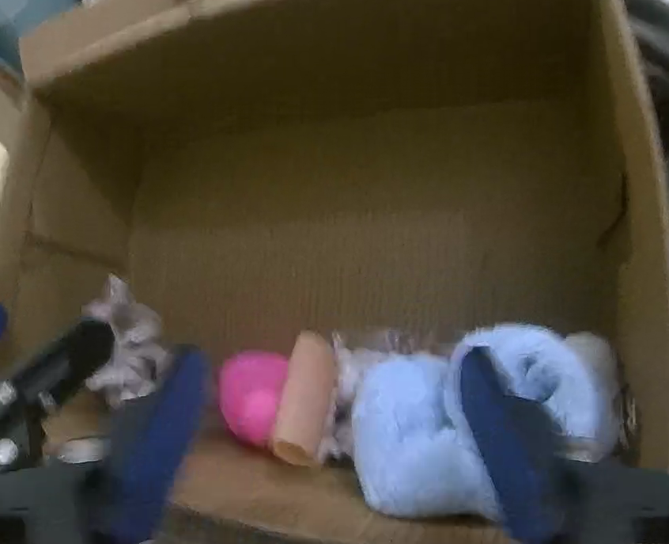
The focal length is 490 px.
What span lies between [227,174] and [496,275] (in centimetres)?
16.3

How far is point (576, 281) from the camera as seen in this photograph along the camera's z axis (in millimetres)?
198

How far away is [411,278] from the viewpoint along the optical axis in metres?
0.228

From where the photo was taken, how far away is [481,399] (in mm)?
101

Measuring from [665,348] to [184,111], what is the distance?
249 mm

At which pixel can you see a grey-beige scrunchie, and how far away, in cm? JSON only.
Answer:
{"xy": [126, 340], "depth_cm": 25.4}

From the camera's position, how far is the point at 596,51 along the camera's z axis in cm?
14.7

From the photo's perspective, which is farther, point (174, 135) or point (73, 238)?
point (174, 135)

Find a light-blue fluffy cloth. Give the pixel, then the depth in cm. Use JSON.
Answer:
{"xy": [418, 435], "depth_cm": 14.1}

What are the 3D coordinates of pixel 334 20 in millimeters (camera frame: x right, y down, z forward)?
(0, -99, 175)

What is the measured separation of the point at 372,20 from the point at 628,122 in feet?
0.347

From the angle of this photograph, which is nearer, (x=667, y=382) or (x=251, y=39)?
(x=667, y=382)

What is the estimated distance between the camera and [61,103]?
0.234m

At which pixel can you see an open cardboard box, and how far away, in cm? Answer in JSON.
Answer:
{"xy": [640, 158], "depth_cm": 11.6}

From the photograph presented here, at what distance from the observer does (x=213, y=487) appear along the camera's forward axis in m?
0.162

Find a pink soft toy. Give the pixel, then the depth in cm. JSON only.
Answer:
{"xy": [252, 392], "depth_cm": 20.7}

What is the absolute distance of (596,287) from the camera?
0.193 metres

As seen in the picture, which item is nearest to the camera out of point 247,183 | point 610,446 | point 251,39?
point 610,446

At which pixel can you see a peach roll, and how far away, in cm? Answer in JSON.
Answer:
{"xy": [304, 400], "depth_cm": 18.7}

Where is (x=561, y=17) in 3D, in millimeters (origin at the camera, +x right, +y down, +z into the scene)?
(89, -97, 155)

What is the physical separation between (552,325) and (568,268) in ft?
0.089

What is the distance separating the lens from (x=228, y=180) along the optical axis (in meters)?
0.278
